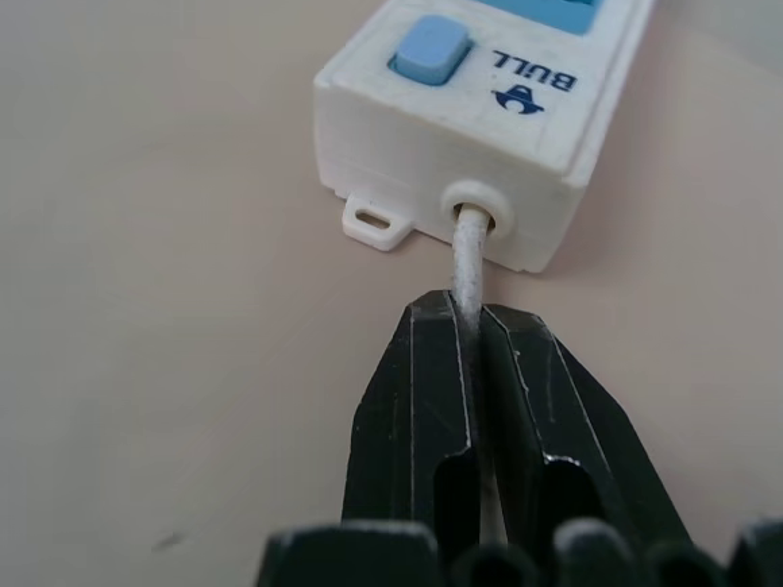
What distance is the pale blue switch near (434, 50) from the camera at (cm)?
I'd estimate 10.9 cm.
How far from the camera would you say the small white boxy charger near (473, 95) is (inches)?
4.3 in or so.
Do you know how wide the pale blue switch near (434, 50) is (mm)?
It's about 13 mm across.
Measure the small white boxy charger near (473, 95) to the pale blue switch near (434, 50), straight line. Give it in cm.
They're about 1.2 cm apart.
